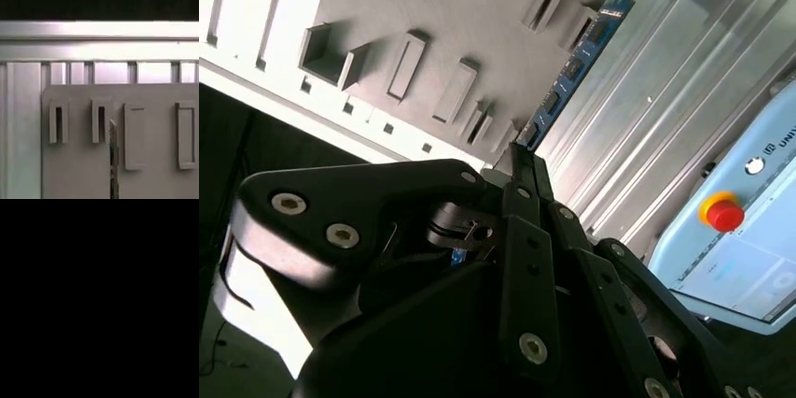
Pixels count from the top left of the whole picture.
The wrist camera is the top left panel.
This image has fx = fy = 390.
**Question:** Checking: how far is the spot at (79, 109) from my camera right now in metres?
**Answer:** 0.346

**Question:** What distance separates the spot at (136, 125) from the camera in metres?
**Answer:** 0.339

**Question:** Could you figure out which of the spot at (168, 11) and the spot at (134, 100) is farther away?
**Answer:** spot at (168, 11)

**Question:** For this image, determine the depth of the spot at (97, 9). I need it in metres.
**Answer:** 1.155

**Question:** What's the distance to the spot at (168, 57) from the camera position in metres?
**Answer:** 0.354

**Question:** distance from camera to the spot at (90, 25) in metres?
**Answer:** 0.350

**Question:** Can you measure the spot at (79, 109) to the spot at (90, 25) in metres?
**Answer:** 0.076

